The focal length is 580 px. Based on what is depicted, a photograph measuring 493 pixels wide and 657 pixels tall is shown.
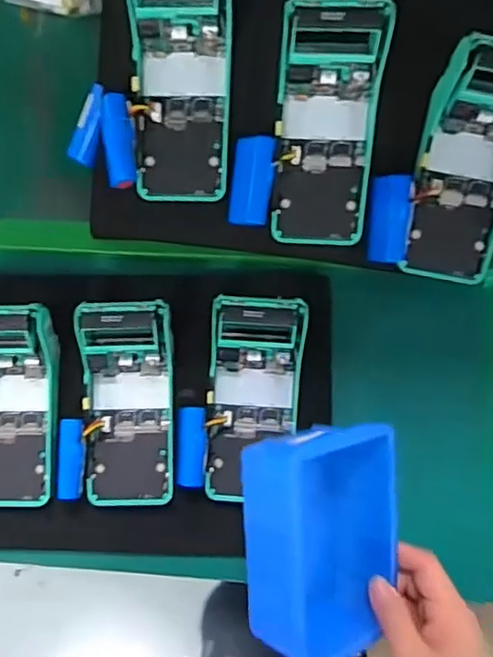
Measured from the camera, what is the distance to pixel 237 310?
46.8 cm

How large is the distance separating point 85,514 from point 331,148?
0.372 meters

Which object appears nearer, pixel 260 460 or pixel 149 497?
pixel 260 460

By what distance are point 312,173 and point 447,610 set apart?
0.338m

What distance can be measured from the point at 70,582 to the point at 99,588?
0.268 ft

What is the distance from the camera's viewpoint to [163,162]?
0.490 meters

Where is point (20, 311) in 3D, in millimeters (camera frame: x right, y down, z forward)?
(-183, -13, 461)

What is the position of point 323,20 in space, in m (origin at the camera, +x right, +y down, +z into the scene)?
(0.052, -0.213, 0.430)

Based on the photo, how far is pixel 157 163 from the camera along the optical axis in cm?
48.9

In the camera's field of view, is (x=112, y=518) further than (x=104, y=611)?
No

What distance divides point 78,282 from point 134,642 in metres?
1.377

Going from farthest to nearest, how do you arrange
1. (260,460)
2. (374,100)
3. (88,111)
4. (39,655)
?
(39,655) → (88,111) → (374,100) → (260,460)

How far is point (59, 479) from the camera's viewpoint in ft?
1.519

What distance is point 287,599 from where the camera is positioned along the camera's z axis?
0.335 metres

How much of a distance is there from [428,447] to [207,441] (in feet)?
0.706

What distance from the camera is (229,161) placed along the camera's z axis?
486 mm

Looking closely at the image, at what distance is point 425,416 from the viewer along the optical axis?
21.94 inches

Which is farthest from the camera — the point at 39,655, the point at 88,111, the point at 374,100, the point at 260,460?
the point at 39,655

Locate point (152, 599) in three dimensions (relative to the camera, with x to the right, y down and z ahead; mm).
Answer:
(-266, 769, 1575)

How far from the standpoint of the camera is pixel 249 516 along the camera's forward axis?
1.170 ft

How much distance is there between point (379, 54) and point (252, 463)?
1.017 ft

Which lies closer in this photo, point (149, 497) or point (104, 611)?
point (149, 497)

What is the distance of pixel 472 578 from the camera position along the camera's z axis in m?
0.514
